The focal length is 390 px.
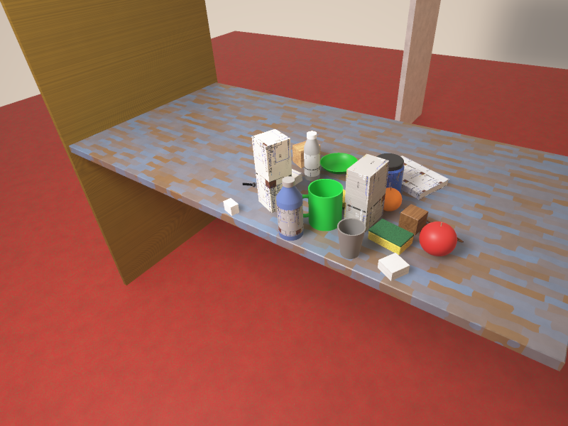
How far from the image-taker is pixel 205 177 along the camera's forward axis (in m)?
1.26

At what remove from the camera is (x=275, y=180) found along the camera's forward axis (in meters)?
1.03

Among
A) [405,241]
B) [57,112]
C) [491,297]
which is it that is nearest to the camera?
[491,297]

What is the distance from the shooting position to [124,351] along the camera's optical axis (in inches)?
65.43

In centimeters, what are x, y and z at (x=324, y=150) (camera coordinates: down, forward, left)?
(-22.0, 136.4, -14.4)

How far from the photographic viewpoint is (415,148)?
52.83 inches

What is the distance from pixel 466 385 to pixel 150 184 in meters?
1.37

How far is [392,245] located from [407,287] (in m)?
0.12

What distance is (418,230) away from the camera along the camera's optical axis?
981 millimetres

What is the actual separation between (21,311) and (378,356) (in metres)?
1.69

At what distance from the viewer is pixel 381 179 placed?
0.96 metres

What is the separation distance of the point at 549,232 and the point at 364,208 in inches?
18.38

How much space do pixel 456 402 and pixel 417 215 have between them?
2.881 ft

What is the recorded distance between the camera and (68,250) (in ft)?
7.26

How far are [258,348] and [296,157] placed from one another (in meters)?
0.86

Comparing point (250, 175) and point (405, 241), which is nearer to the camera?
point (405, 241)

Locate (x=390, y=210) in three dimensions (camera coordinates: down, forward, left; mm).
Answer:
(-7, 1046, -288)

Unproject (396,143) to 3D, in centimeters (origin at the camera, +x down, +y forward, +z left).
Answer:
(-24.7, 137.8, -40.2)

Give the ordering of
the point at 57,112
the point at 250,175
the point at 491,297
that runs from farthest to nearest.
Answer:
the point at 57,112 → the point at 250,175 → the point at 491,297

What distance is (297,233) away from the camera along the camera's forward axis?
0.98 meters

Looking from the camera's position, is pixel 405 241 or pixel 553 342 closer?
pixel 553 342

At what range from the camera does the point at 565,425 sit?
1.34 m

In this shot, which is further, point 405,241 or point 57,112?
point 57,112
